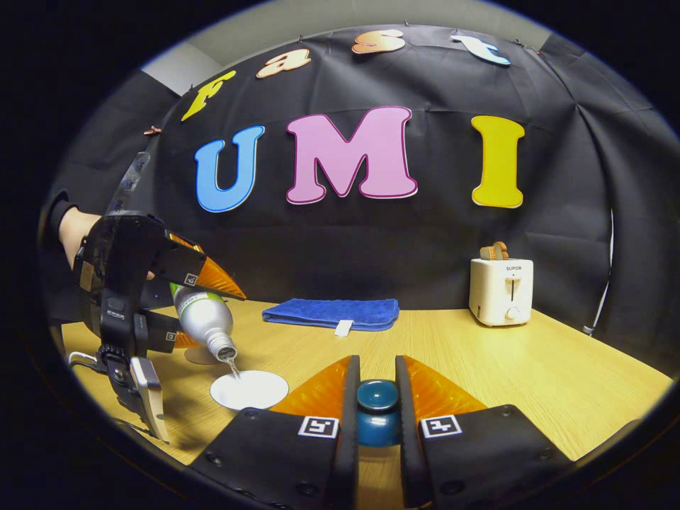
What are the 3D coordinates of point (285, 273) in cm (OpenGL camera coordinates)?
(-18.3, -6.7, -74.1)

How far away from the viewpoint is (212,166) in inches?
27.43

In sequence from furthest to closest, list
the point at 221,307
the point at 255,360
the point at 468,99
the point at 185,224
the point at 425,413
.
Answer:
the point at 185,224, the point at 468,99, the point at 255,360, the point at 221,307, the point at 425,413

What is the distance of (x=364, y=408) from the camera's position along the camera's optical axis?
0.083 meters

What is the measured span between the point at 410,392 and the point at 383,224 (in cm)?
57.5

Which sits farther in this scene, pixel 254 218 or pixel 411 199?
pixel 254 218

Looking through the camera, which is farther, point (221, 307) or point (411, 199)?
point (411, 199)

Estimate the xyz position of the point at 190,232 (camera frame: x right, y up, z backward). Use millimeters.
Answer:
(-634, 108, -798)

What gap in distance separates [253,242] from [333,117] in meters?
0.532

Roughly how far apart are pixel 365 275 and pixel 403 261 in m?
0.125

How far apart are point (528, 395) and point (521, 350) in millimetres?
151

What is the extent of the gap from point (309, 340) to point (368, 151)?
579 mm

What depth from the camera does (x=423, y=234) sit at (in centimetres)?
59.8

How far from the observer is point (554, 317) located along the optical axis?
44.8 cm

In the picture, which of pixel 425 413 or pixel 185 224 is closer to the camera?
pixel 425 413

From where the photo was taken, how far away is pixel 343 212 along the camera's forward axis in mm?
649

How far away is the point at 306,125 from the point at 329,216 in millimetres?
353

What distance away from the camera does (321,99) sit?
1.903ft

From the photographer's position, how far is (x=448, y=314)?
1.853ft

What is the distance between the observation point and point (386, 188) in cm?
59.7

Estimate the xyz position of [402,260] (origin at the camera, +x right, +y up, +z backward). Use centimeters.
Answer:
(18.0, -1.7, -63.2)

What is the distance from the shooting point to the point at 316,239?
0.689 metres

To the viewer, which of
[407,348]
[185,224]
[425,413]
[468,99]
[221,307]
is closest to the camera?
[425,413]
